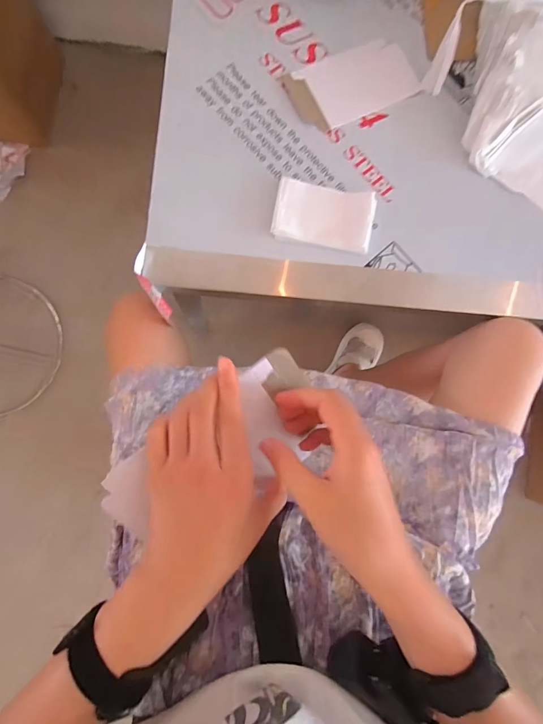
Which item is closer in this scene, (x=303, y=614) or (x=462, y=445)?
(x=303, y=614)

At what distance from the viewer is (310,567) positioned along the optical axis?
1.089ft

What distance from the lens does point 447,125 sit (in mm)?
539

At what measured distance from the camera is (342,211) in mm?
495

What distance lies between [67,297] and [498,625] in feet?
4.802

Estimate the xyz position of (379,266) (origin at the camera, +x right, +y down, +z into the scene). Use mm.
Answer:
(151, -133, 509)

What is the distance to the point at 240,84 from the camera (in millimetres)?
521

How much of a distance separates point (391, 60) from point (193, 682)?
780 millimetres

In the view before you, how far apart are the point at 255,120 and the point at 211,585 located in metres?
0.561

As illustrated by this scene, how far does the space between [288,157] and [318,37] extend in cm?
19.7

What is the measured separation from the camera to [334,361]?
911mm

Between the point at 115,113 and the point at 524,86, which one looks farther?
the point at 115,113

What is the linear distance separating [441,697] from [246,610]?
5.91 inches

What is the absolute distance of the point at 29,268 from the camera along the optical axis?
3.339 ft

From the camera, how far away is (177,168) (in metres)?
0.487

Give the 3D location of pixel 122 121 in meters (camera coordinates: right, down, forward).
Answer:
(-0.440, -0.711, 1.077)

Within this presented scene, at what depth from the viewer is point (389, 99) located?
53.4 cm

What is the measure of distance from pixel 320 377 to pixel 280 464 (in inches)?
9.99

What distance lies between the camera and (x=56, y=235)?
105.3 centimetres

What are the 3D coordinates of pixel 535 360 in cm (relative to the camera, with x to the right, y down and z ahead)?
(33.7, -0.3, 46.4)

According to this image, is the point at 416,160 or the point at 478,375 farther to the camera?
the point at 416,160

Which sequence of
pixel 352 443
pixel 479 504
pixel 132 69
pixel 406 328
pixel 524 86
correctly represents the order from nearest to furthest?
pixel 352 443, pixel 479 504, pixel 524 86, pixel 406 328, pixel 132 69

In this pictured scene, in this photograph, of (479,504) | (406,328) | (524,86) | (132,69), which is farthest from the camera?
(132,69)
